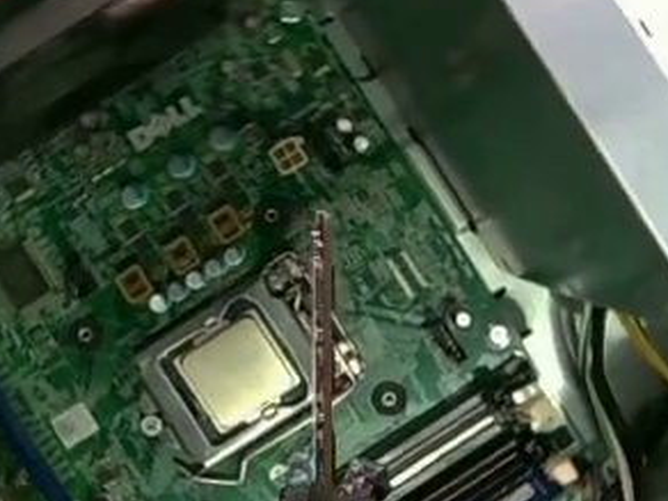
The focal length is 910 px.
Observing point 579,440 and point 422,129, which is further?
point 579,440

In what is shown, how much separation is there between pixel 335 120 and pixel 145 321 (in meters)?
0.10

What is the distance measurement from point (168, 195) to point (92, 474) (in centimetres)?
9.8

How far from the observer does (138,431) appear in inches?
12.27

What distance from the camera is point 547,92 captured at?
18.1 centimetres

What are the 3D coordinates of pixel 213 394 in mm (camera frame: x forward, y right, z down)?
(307, -41, 48)

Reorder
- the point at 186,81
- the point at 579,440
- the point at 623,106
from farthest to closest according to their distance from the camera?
the point at 579,440 > the point at 186,81 > the point at 623,106

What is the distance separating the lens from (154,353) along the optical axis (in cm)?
30.6

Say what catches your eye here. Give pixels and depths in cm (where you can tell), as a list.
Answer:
- socket [227,374]: 30.7 cm
- strip [325,337]

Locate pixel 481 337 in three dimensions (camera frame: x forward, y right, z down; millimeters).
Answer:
(322, 50, 29)

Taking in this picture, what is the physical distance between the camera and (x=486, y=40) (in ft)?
0.64

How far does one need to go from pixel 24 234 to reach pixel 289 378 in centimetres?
10.2

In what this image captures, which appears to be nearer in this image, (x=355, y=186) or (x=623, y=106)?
(x=623, y=106)

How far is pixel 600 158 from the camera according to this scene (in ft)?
0.58

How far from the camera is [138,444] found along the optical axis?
1.023ft

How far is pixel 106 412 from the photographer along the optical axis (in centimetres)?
31.0

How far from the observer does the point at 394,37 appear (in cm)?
26.5

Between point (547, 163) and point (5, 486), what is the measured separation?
186 millimetres
